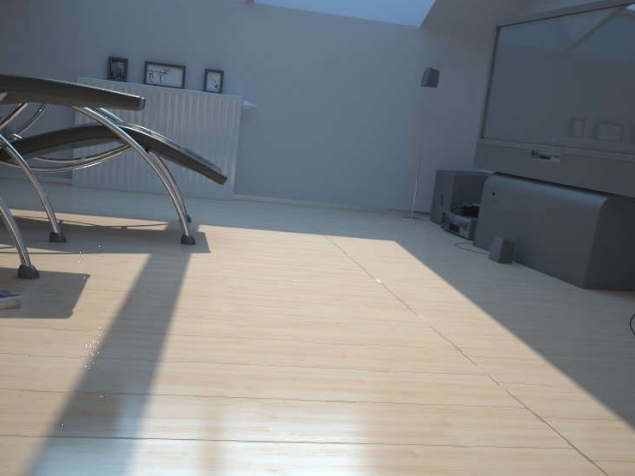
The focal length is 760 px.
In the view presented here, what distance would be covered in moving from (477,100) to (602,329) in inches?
144

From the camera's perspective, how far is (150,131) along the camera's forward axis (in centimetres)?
434

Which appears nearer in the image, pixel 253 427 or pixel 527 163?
pixel 253 427

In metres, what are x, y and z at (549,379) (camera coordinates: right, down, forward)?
(0.69, 0.42, 2.25)

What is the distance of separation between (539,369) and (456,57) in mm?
4325

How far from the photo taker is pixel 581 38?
162 inches

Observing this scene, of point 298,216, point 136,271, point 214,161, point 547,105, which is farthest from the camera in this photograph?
point 214,161

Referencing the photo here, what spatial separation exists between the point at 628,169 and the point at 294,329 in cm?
204

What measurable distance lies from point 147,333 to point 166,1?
13.4 ft

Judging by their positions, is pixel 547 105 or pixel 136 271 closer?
pixel 136 271

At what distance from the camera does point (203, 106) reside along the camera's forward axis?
580 cm

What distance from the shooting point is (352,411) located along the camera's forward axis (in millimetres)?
1822

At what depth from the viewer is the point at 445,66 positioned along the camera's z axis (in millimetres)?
6222

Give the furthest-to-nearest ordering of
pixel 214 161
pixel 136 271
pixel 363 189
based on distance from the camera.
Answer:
1. pixel 363 189
2. pixel 214 161
3. pixel 136 271

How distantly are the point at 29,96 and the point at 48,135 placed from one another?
839 millimetres

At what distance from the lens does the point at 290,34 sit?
5951 mm

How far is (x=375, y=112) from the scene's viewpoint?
20.3 ft

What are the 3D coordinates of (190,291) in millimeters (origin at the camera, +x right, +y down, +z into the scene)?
(-473, 201, 2847)

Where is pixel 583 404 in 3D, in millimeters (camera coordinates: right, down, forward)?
(728, 455, 2060)

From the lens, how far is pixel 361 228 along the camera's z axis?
5.22m

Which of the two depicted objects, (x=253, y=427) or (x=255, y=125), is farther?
(x=255, y=125)

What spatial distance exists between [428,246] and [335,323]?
7.25 ft

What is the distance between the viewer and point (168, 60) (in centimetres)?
582
